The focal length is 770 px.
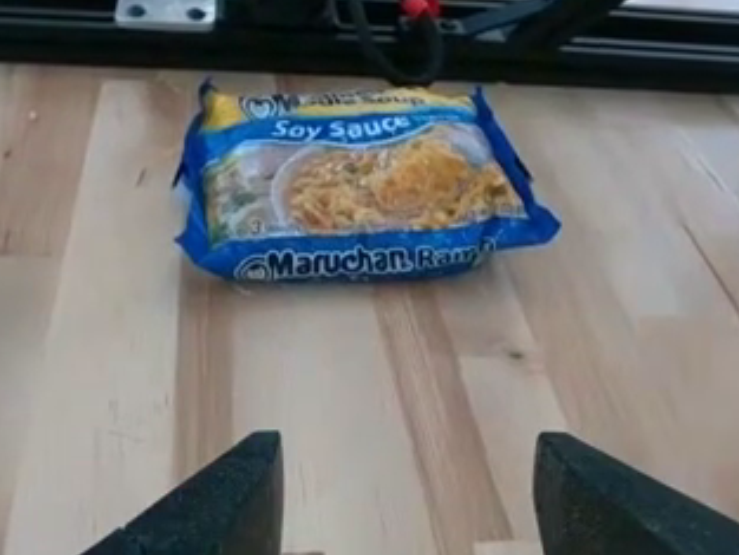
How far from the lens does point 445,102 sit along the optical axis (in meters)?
0.339

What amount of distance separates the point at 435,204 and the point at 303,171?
0.053m

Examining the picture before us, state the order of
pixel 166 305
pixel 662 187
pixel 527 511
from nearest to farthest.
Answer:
pixel 527 511, pixel 166 305, pixel 662 187

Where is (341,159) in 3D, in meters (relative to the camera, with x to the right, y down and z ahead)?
(-0.011, -0.046, 0.303)

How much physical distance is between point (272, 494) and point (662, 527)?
4.4cm

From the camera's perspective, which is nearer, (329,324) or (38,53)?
(329,324)

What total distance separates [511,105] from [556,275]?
0.137 metres

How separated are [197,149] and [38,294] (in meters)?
0.086

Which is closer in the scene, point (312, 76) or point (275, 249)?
point (275, 249)

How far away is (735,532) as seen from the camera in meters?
0.074

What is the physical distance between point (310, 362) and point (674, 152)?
24.8 cm

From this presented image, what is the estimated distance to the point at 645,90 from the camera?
45.5 cm

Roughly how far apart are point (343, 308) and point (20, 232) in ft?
0.426

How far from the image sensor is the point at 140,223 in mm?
309

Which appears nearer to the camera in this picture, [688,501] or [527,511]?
[688,501]

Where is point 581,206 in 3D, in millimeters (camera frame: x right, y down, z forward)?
(98, -32, 360)

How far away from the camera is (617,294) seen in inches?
12.42

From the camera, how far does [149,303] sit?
276 millimetres

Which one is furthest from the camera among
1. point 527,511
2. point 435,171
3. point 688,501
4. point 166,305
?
point 435,171

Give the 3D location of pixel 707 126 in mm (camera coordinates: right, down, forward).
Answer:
(185, -83, 433)

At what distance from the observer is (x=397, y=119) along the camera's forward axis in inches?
12.59

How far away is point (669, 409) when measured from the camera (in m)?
0.271

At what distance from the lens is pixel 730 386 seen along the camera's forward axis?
0.284 metres
